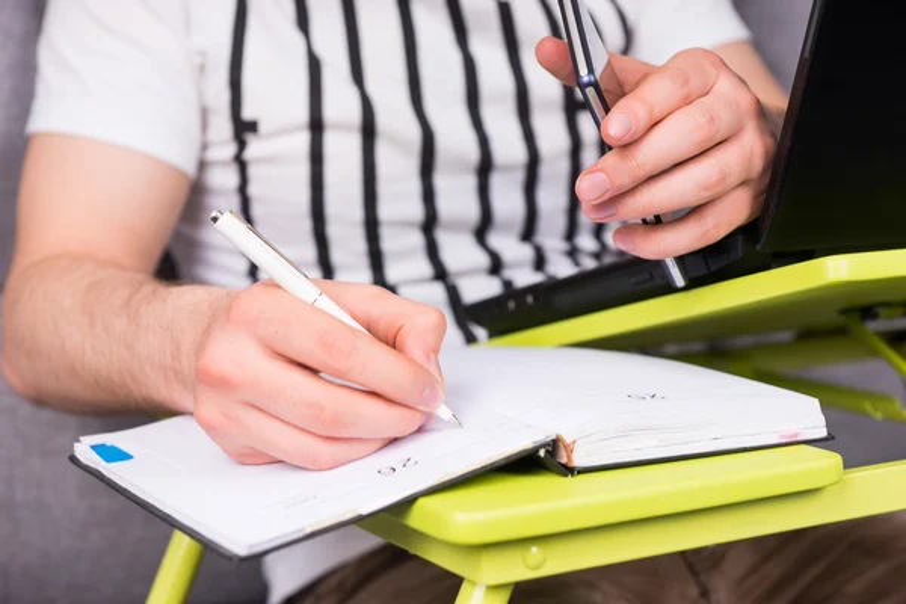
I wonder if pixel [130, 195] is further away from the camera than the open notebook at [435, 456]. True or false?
True.

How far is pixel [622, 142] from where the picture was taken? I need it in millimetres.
Around 658 millimetres.

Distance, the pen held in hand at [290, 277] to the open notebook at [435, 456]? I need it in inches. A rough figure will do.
Around 4 inches.

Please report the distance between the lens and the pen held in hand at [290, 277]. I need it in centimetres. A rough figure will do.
Around 60 centimetres.

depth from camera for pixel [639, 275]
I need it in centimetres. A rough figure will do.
Around 74 centimetres.

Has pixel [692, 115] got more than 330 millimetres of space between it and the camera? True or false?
True.

